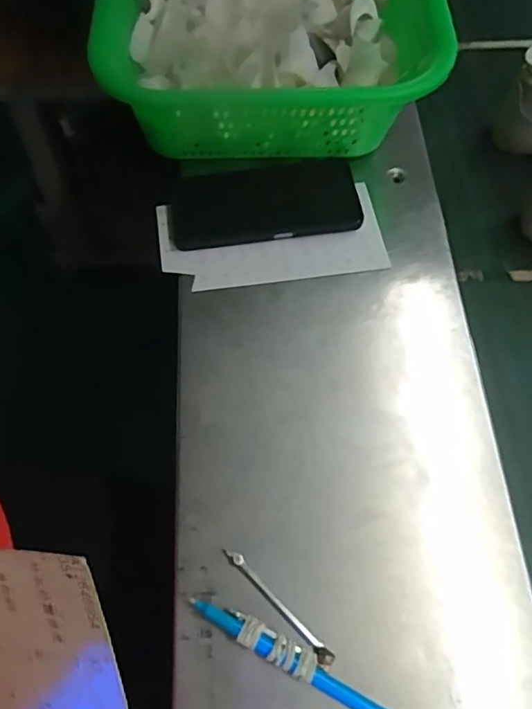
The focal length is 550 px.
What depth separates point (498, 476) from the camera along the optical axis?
40.8cm

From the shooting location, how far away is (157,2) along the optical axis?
51.7 centimetres

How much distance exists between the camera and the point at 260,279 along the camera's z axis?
0.469m

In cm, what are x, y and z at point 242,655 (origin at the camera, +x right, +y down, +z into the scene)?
(-1.6, 19.1, 35.5)

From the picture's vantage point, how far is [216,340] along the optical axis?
1.462 ft

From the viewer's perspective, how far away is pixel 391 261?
49.1 cm

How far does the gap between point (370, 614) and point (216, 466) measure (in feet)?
0.450

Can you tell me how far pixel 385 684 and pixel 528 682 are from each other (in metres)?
0.087

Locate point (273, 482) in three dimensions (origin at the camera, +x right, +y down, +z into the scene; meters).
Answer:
(0.004, 0.091, 0.398)

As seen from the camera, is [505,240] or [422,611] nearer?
[422,611]

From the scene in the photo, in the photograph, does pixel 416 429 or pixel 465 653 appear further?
pixel 416 429

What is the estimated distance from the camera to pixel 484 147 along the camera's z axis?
0.574m

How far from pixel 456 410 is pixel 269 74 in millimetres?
338

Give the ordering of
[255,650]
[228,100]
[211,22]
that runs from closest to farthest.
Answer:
[255,650] → [228,100] → [211,22]

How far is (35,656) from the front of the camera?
0.162m

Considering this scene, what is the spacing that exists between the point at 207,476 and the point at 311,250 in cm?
21.2

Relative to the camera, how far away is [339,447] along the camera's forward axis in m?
0.410

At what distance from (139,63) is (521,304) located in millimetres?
412

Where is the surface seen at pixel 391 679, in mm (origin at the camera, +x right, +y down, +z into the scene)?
(75, 198, 351)

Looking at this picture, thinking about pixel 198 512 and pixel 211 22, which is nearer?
pixel 198 512

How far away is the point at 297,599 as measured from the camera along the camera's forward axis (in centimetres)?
36.8

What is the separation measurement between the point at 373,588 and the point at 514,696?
98mm

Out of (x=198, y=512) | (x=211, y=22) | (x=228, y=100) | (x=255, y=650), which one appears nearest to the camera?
(x=255, y=650)
